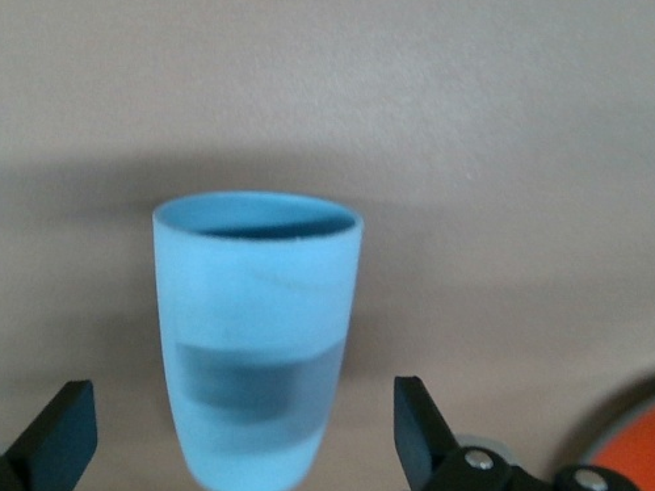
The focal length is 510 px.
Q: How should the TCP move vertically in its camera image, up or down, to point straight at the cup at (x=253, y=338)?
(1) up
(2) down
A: (1) up
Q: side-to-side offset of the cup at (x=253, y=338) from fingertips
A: 0.3 centimetres to the right
